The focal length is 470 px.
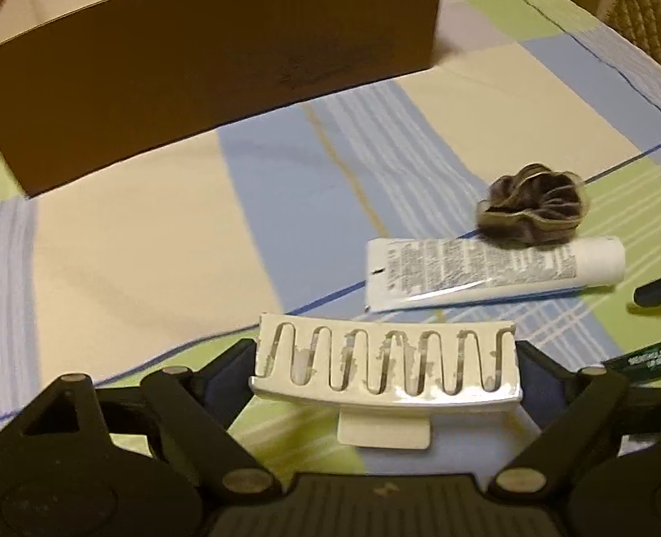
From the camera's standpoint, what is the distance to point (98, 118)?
27.2 centimetres

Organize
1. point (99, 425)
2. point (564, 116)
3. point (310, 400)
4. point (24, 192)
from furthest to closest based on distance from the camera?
point (564, 116)
point (24, 192)
point (310, 400)
point (99, 425)

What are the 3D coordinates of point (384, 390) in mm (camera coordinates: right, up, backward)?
(15, -35, -130)

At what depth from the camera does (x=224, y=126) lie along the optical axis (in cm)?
32.2

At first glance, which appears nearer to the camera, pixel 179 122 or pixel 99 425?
pixel 99 425

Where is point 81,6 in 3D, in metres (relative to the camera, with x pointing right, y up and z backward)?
(-0.276, 0.268, -0.389)

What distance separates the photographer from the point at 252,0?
25.2 centimetres

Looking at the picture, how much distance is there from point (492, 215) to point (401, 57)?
18.2 cm

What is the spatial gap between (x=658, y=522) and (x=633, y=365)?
0.608 ft

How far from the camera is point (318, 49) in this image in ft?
0.989

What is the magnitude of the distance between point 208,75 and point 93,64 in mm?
79

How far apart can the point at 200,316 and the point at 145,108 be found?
148 mm

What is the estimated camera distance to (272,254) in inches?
10.22

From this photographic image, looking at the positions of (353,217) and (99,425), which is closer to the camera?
(99,425)

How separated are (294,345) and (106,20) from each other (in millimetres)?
220

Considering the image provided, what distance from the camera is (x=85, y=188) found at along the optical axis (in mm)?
294

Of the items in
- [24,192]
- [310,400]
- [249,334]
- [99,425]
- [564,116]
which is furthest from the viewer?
[564,116]

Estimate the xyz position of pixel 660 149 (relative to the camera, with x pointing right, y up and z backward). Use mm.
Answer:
(262, 92, -297)

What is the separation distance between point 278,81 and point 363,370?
244mm

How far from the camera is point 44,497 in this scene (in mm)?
53

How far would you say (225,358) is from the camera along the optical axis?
130mm

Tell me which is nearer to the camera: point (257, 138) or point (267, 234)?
point (267, 234)

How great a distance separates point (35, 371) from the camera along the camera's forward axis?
221 millimetres
